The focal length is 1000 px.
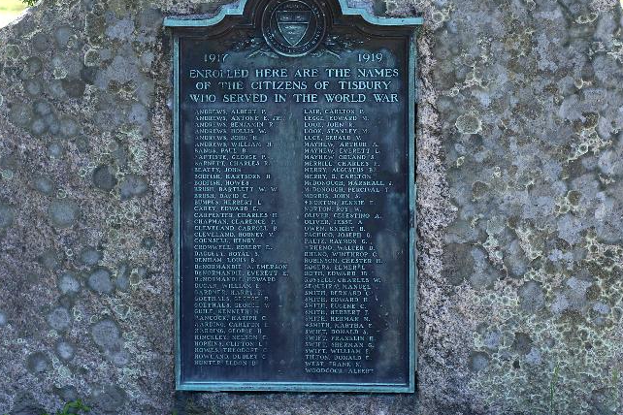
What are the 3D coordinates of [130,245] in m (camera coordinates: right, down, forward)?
(-0.78, 0.17, 4.35)

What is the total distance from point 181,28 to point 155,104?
13.7 inches

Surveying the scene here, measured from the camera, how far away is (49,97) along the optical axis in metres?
4.29

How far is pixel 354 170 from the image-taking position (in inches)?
167

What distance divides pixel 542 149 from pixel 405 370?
3.67ft

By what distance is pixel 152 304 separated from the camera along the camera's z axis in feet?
14.4

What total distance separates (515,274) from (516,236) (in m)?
0.17

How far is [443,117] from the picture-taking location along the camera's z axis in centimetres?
418

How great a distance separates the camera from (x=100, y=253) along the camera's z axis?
4365mm

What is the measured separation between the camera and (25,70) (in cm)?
429

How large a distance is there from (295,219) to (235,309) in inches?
18.9

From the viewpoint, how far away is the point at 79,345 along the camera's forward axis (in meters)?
4.45

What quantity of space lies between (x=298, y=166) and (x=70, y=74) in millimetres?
1051

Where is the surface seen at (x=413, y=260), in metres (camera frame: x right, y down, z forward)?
(0.43, 0.22, 4.26)

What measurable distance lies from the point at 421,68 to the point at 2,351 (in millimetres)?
2229

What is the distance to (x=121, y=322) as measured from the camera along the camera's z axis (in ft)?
14.5

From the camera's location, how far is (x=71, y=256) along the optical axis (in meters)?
4.39

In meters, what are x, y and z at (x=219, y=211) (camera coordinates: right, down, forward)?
(-0.39, 0.02, 4.29)
